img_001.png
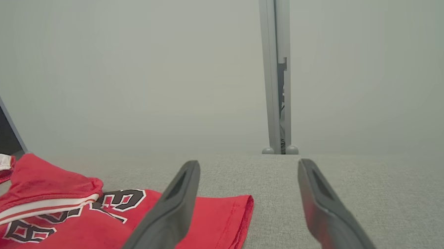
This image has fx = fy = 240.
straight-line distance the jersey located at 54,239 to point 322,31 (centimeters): 64.1
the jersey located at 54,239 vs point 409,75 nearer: jersey located at 54,239
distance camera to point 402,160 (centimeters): 36.3
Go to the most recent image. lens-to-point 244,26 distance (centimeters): 64.1
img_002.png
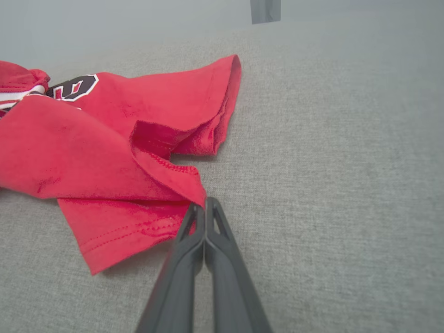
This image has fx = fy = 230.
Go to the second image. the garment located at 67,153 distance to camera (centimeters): 14.1
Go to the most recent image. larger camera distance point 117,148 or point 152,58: point 152,58
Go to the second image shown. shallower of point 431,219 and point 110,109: point 431,219
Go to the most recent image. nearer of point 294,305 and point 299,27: point 294,305
